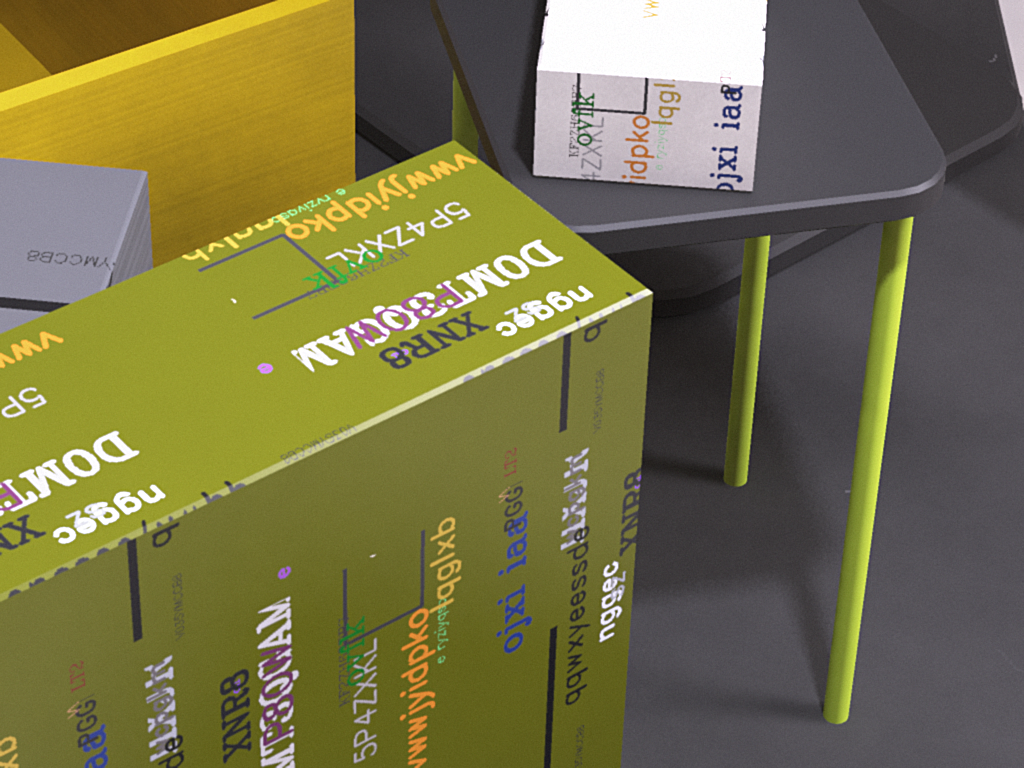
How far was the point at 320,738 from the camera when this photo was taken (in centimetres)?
59.2

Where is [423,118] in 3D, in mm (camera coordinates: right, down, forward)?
(-27, -80, 964)

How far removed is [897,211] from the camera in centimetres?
67.6

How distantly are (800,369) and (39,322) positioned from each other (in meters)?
0.360

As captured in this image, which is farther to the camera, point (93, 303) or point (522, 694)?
point (522, 694)

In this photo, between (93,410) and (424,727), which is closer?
(93,410)

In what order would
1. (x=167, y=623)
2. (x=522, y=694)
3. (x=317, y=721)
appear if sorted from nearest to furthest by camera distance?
1. (x=167, y=623)
2. (x=317, y=721)
3. (x=522, y=694)

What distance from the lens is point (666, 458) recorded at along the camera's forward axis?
86.1 centimetres

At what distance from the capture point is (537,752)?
2.102 feet

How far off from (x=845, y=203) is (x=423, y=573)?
141 millimetres

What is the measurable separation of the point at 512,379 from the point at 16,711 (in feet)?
0.349

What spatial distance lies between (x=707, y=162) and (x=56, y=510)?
0.189 m

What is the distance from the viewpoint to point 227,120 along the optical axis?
2.669ft

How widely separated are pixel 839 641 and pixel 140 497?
0.275 m

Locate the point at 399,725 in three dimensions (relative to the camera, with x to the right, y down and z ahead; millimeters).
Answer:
(-21, 64, 606)

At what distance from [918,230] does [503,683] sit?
360mm

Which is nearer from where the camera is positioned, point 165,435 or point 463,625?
point 165,435

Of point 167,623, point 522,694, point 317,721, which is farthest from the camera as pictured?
point 522,694

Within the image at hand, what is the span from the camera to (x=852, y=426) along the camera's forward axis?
0.874m

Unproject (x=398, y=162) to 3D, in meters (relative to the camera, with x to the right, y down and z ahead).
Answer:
(-0.034, -0.067, 0.964)

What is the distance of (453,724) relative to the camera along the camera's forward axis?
617 millimetres

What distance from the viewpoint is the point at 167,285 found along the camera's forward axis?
582mm

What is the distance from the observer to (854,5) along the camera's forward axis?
2.391ft
